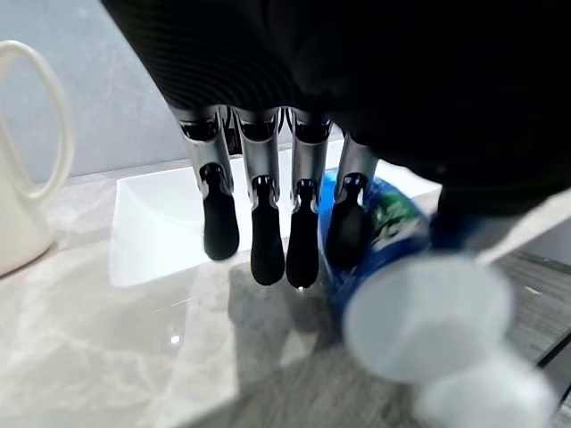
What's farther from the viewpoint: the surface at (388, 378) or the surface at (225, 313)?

the surface at (225, 313)

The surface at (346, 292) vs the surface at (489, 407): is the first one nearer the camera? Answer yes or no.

yes

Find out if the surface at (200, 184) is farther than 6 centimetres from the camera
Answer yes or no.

yes

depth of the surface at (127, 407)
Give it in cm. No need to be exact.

around 10 centimetres

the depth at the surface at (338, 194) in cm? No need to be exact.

around 12 centimetres

